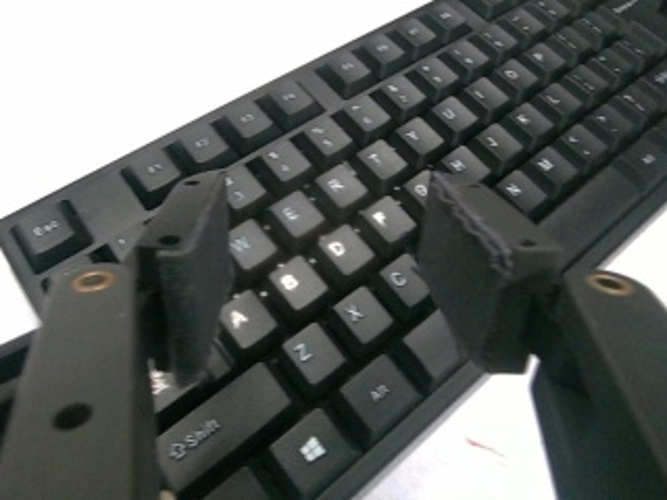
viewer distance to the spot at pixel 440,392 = 13.4 cm.
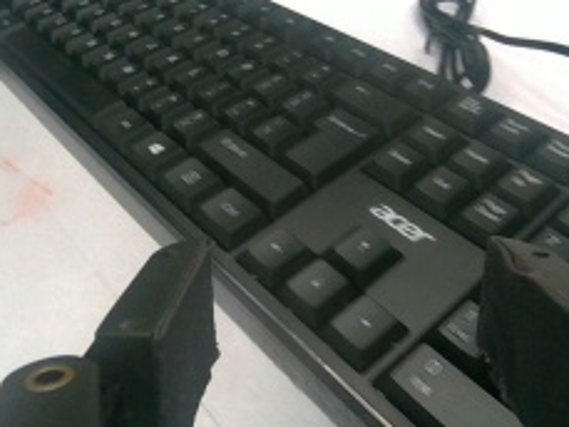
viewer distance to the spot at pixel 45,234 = 21.1 cm.
